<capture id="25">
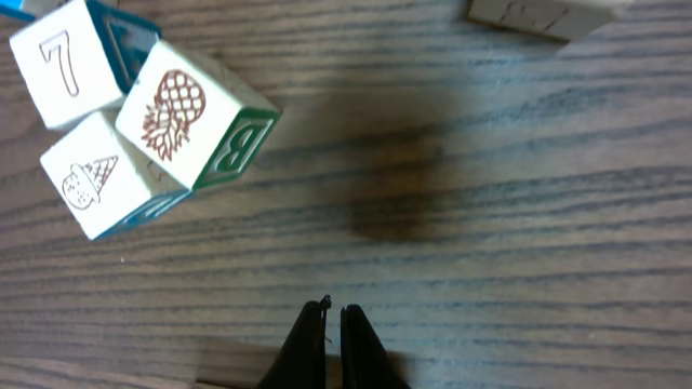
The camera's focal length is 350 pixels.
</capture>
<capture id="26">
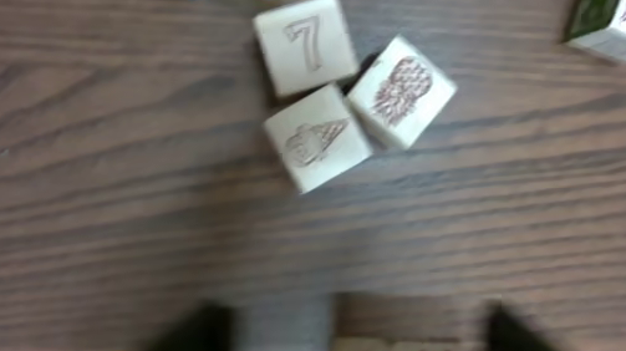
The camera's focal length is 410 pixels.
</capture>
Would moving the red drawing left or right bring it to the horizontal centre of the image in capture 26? left
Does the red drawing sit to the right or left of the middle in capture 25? left
